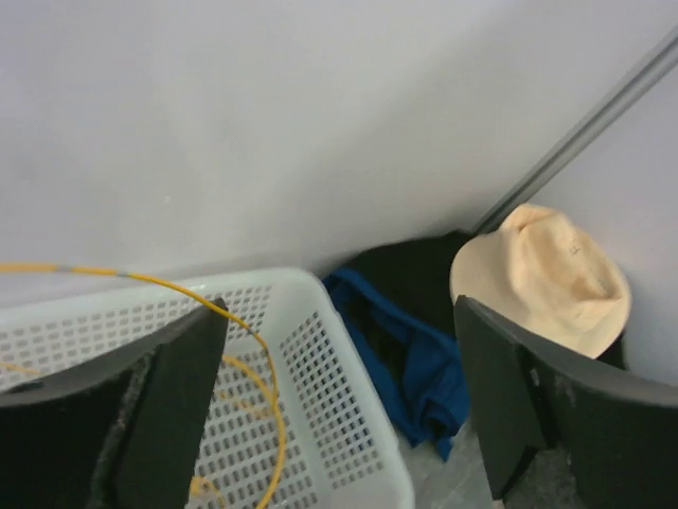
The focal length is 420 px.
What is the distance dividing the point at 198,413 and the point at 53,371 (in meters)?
0.328

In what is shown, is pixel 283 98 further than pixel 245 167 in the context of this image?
No

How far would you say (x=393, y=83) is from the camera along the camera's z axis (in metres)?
0.331

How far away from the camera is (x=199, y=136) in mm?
278

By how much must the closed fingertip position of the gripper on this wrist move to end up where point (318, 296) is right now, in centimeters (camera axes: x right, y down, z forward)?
(-2.6, 2.4, 28.8)

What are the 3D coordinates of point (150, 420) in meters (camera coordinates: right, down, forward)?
(-0.042, 0.036, 0.090)

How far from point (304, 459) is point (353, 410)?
87 millimetres

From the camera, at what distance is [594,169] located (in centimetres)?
62.5

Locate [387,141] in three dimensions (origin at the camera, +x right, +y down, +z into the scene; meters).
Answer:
(0.040, -0.109, 0.396)

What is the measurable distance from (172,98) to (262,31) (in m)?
0.066

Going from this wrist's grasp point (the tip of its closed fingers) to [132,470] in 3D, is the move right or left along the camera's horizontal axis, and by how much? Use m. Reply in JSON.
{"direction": "left", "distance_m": 0.041}

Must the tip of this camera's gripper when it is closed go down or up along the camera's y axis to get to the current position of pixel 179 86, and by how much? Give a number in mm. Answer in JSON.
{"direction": "up", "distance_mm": 117}

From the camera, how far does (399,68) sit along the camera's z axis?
12.63 inches

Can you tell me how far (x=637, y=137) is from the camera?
0.575m

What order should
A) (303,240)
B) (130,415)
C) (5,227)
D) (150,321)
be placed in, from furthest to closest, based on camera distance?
(303,240) → (150,321) → (5,227) → (130,415)

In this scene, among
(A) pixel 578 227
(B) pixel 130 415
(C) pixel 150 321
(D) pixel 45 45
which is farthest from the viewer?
(A) pixel 578 227

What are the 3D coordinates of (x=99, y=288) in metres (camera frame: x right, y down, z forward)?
(-0.211, 0.028, 0.354)

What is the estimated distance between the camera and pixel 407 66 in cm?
32.3

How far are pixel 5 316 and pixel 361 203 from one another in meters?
0.336

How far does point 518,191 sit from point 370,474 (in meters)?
0.529

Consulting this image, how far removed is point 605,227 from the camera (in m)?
0.631

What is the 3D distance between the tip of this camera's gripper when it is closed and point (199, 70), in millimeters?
175

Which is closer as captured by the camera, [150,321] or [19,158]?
[19,158]

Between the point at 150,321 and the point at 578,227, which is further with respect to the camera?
the point at 578,227

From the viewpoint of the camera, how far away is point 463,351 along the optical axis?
13.9cm

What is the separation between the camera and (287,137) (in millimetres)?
322

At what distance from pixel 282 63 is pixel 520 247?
403 mm
